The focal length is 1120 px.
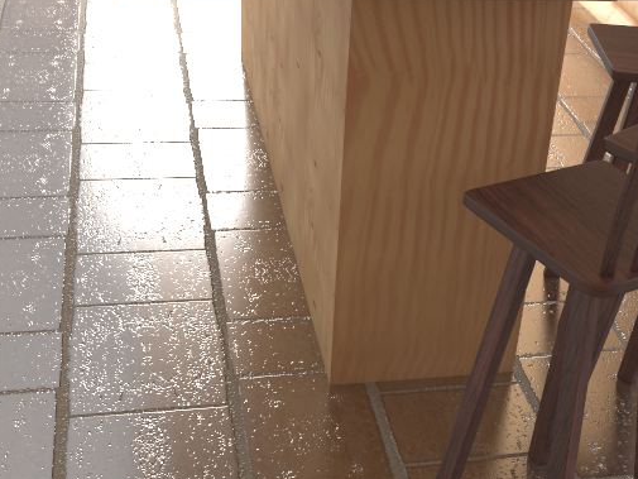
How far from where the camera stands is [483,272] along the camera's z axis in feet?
9.86

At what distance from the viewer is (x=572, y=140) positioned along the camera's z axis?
462 centimetres

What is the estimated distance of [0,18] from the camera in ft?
18.0

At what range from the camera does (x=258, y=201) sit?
403 cm

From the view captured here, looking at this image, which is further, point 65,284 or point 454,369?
point 65,284

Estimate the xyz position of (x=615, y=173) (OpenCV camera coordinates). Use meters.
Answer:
(0.65, -0.14, 2.41)

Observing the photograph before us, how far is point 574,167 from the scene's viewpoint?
7.96 feet

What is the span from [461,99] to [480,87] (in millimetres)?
54

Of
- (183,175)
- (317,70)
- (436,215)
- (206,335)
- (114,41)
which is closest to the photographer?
(436,215)

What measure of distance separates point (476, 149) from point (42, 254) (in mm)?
1547

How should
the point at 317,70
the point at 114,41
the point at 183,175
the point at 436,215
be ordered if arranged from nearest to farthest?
the point at 436,215 → the point at 317,70 → the point at 183,175 → the point at 114,41

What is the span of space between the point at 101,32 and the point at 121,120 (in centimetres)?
101

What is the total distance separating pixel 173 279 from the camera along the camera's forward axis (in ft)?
11.7

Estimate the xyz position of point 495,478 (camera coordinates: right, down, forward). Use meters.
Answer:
(0.45, 0.61, 2.80)

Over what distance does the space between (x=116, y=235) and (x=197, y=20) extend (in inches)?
83.5

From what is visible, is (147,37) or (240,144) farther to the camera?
(147,37)

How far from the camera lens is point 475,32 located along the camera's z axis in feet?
8.70

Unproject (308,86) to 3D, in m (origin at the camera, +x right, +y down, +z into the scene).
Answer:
(-0.03, -0.44, 3.26)

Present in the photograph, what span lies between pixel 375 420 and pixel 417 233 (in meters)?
0.52

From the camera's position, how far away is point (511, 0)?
103 inches

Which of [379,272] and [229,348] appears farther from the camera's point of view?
[229,348]

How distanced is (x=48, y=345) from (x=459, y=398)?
1.16 meters

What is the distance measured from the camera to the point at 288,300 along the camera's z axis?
3.48 metres
